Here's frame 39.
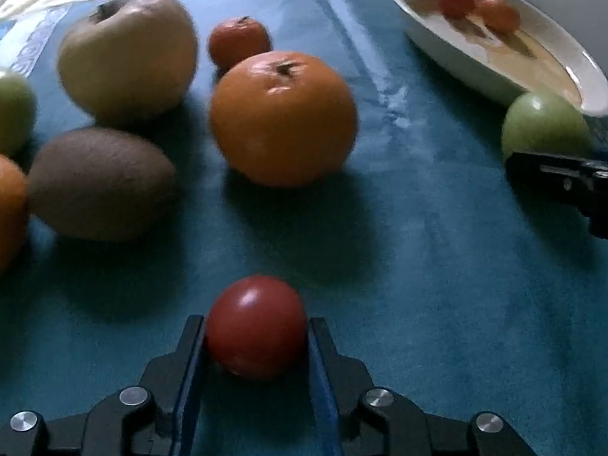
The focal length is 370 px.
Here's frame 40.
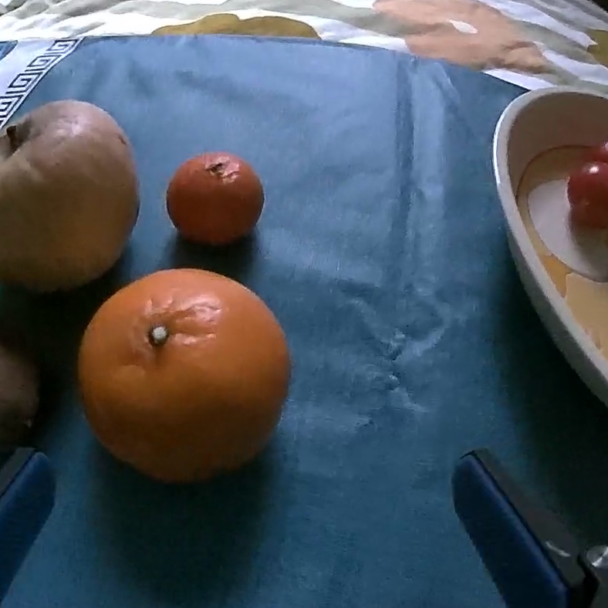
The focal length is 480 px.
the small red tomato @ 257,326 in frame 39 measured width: 3 cm
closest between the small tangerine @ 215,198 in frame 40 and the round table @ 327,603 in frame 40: the round table
